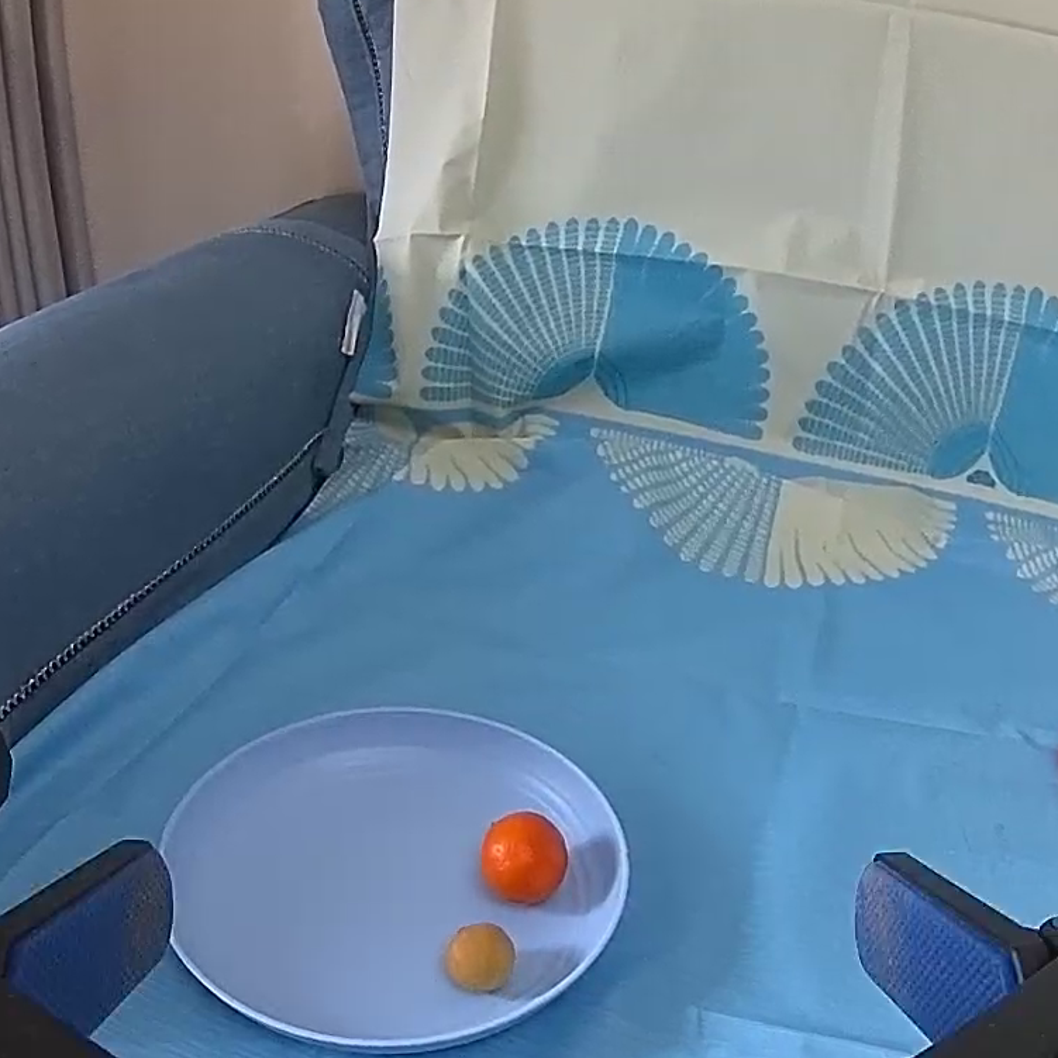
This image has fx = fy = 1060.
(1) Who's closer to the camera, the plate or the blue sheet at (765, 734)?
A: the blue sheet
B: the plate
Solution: B: the plate
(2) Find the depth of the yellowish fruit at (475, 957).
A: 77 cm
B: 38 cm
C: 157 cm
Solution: B: 38 cm
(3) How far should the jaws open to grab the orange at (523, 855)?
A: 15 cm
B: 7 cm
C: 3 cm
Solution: C: 3 cm
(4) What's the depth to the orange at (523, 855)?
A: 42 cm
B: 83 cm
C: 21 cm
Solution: A: 42 cm
